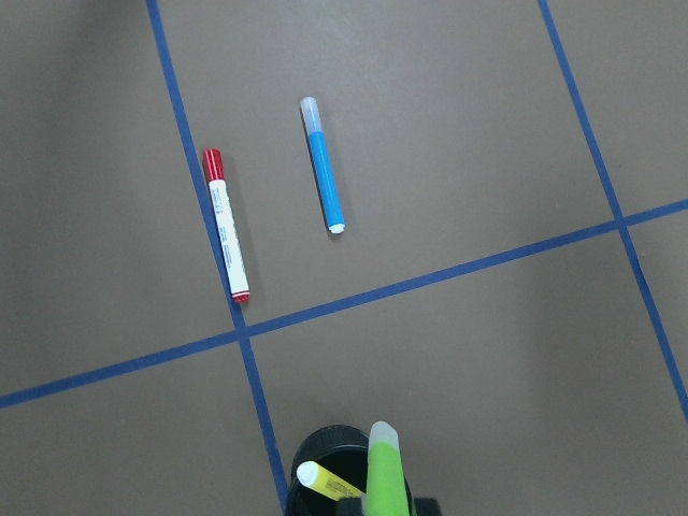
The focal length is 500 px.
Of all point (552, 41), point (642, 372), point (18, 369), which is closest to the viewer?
point (18, 369)

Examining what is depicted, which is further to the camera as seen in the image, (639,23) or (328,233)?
(639,23)

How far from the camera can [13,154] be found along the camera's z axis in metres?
0.495

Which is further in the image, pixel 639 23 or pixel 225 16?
pixel 639 23

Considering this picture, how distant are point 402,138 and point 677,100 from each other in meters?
0.329

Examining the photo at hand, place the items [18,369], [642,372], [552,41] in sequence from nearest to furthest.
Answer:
[18,369] → [642,372] → [552,41]

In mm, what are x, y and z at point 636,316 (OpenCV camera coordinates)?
(307, 63, 519)

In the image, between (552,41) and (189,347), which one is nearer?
(189,347)

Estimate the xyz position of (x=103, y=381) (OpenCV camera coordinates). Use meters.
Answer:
(-0.228, 0.119, 0.470)

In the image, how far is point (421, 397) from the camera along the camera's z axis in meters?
0.490

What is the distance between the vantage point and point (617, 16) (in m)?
0.577

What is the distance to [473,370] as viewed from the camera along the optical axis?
49.7 cm

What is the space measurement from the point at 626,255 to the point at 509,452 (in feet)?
0.795

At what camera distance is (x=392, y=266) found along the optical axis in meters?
0.511

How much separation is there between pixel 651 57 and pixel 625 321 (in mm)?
313

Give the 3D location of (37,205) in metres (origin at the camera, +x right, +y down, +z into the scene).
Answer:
(-0.305, -0.050, 0.491)

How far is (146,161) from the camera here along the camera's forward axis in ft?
1.652

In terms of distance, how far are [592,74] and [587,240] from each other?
194 millimetres

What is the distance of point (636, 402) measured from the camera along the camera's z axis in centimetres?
49.8

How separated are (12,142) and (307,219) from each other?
306mm

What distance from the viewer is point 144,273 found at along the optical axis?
1.608 ft

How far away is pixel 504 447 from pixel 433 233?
22.2 cm

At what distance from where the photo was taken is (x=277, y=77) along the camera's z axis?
1.728 feet
